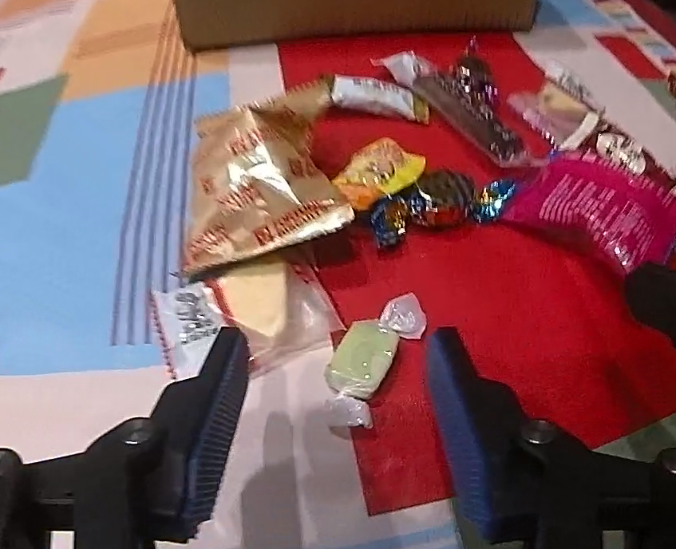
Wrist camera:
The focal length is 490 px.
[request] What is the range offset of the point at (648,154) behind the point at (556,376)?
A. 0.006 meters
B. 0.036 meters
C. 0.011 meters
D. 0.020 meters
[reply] B
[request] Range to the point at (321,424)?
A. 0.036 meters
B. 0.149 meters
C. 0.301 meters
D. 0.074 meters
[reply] B
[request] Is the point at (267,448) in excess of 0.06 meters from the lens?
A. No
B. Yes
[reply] B
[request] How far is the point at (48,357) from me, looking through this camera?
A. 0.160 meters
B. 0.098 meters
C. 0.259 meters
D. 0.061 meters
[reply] A
